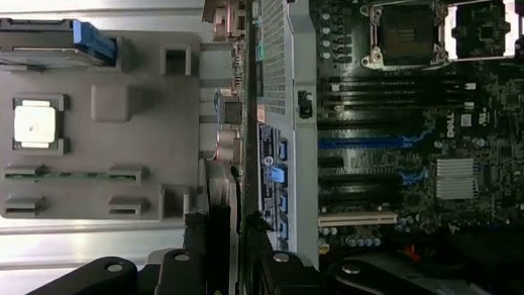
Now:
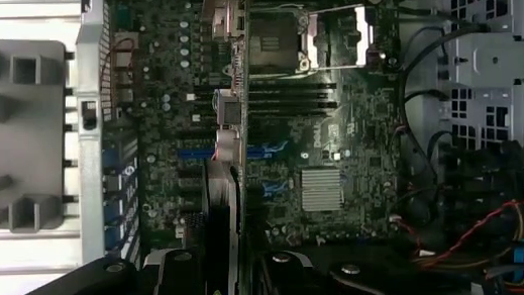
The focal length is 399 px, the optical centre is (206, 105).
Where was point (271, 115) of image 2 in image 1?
[406, 106]
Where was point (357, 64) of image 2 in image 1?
[505, 55]
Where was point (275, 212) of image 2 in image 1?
[409, 201]
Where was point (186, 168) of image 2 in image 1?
[324, 158]
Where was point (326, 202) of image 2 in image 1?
[460, 191]
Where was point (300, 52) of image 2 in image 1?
[436, 43]
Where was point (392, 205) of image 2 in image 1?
[522, 194]
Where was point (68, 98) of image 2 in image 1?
[203, 90]
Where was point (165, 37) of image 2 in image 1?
hidden
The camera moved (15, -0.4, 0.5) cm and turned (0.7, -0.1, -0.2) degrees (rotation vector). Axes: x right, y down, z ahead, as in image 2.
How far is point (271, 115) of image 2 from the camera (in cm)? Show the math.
In image 1: (406, 106)
Lens distortion: small
With the camera's turn undone = (406, 106) rotated by (-0.7, 0.1, 0.2) degrees = (407, 112)
Parallax in x = 407 - 271 = 136 px
Pixels from centre = 407 - 206 = 201 px
Depth = (focal length * move right - pixels from centre * move ahead) / parallax = (399 * 15 - 201 * 0.5) / 136 = (5985 - 100.5) / 136 = 5884.5 / 136 = 43.3 cm
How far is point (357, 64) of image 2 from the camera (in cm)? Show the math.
In image 1: (505, 55)
Lens distortion: small
With the camera's turn undone = (505, 55) rotated by (-0.7, 0.1, 0.2) degrees = (506, 61)
Parallax in x = 506 - 357 = 149 px
Pixels from centre = 506 - 206 = 300 px
Depth = (focal length * move right - pixels from centre * move ahead) / parallax = (399 * 15 - 300 * 0.5) / 149 = (5985 - 150) / 149 = 5835 / 149 = 39.2 cm
